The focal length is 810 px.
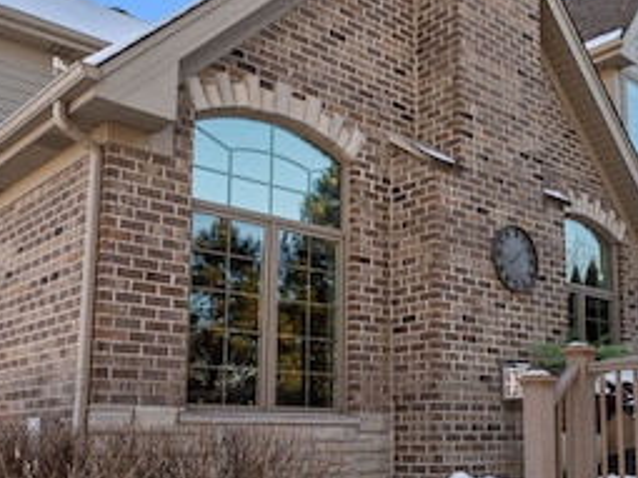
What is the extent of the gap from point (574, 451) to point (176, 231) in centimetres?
314

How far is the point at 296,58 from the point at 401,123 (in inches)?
47.9

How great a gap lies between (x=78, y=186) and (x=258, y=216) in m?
1.34

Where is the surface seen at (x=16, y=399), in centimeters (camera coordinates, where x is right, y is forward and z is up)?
(-226, 627, -122)

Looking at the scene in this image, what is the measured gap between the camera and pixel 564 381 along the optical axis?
4979mm

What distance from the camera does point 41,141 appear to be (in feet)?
20.0

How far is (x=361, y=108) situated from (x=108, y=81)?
2.52 meters

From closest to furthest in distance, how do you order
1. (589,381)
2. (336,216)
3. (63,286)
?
(589,381) < (63,286) < (336,216)

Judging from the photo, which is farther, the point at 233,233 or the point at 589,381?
the point at 233,233

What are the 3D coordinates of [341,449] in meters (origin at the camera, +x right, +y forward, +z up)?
(0.18, 6.32, -1.67)

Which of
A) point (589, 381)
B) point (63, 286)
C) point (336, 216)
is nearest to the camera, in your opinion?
point (589, 381)

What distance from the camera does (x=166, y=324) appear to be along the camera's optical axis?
575 cm

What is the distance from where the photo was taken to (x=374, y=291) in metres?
7.00

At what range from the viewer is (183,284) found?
5891mm

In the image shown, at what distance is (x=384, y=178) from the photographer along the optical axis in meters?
7.30

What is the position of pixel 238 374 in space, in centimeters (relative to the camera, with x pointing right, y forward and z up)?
(-59, 614, -103)

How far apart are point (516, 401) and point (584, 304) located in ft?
6.75

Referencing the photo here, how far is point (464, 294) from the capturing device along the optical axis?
269 inches

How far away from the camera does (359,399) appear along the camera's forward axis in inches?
262

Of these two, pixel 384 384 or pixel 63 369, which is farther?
pixel 384 384

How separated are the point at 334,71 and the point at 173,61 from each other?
1.82m

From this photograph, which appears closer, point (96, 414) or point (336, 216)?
point (96, 414)

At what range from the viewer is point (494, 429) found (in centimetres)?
678
